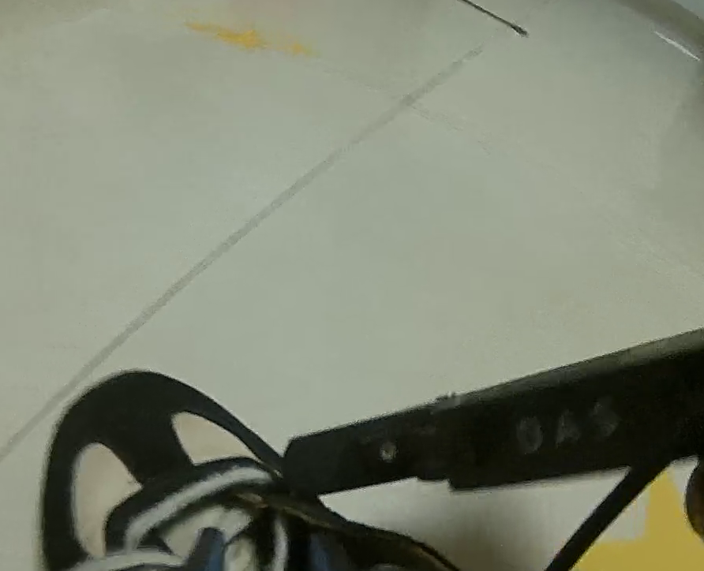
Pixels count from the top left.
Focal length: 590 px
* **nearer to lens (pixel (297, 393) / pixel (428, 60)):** pixel (297, 393)
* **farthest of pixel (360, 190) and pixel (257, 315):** pixel (360, 190)
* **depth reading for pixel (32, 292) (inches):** 11.3
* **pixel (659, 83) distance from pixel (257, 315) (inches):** 46.0
